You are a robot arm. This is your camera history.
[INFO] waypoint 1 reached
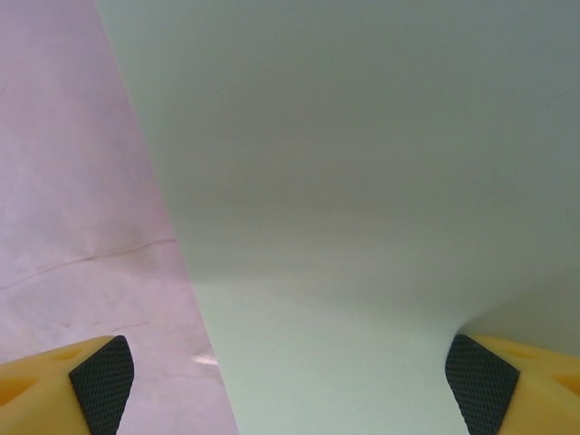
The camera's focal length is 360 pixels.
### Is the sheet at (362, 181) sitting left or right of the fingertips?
right

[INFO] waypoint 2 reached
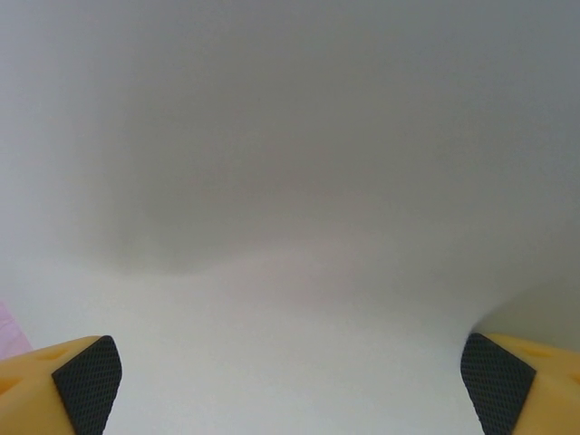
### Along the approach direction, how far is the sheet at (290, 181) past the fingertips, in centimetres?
1.5 centimetres

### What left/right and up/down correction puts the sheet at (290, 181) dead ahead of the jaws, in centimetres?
left by 0.0 centimetres; up by 4.2 centimetres

